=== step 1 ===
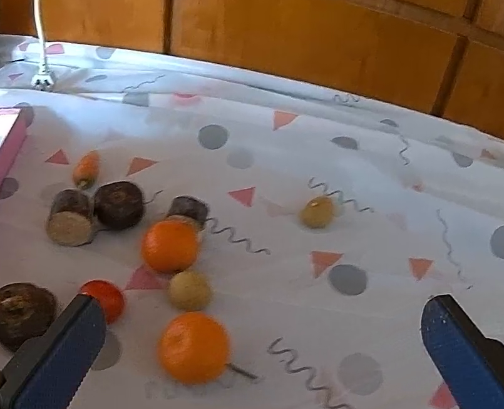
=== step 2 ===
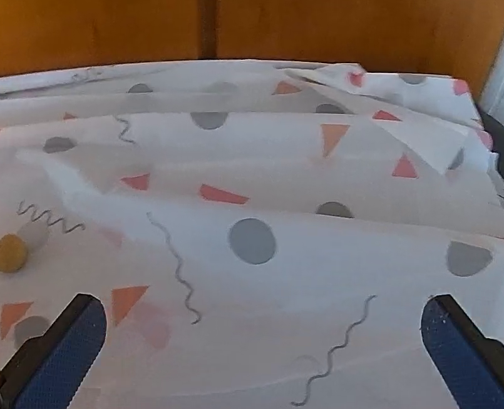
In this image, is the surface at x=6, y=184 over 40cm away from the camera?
no

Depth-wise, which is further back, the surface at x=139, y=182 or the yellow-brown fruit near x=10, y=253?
surface at x=139, y=182

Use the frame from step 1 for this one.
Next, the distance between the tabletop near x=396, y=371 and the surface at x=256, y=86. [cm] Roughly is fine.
38

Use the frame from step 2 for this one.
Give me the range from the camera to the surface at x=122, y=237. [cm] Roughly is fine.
26

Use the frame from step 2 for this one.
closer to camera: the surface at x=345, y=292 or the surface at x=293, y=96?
surface at x=345, y=292

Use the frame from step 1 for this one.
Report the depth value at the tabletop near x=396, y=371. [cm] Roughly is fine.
22

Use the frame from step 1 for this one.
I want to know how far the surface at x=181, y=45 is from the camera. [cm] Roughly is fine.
49

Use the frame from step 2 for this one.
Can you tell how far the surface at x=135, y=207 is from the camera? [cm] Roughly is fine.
26

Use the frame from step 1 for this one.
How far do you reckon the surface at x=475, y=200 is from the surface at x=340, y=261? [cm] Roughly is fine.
19

